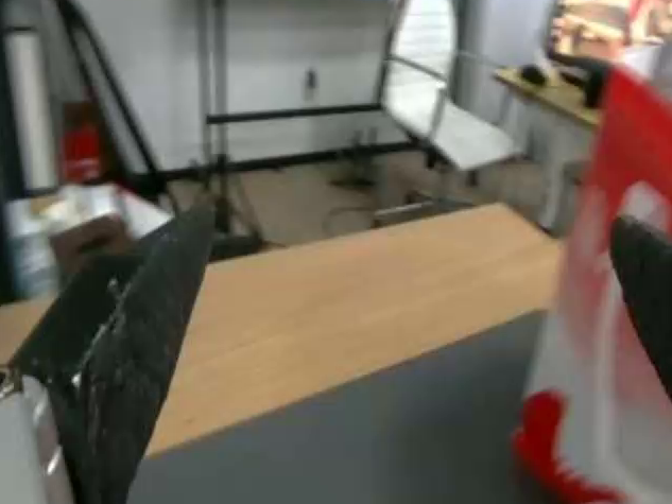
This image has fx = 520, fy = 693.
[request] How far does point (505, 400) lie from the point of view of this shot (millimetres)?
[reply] Maybe 545 millimetres.
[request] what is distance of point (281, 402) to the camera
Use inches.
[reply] About 20.6 inches from the camera.
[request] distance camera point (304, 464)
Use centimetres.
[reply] Its depth is about 46.9 centimetres.
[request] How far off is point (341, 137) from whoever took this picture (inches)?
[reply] I'd estimate 129.6 inches.
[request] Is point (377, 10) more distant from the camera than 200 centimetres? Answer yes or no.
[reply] Yes.
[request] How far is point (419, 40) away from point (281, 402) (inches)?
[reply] About 88.9 inches.
